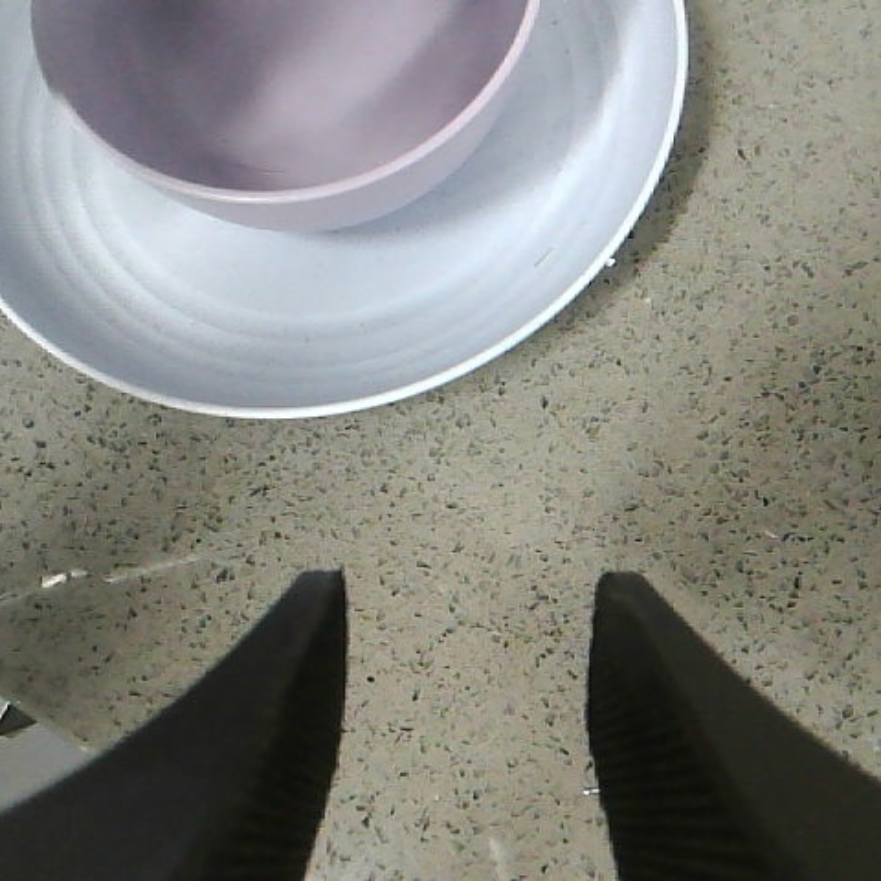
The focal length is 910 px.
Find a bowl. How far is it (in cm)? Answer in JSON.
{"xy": [281, 114], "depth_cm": 28.1}
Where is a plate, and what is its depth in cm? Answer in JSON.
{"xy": [191, 311], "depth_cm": 26.3}
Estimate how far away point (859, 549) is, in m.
0.24
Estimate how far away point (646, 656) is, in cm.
9.4
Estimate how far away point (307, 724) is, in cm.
9.3
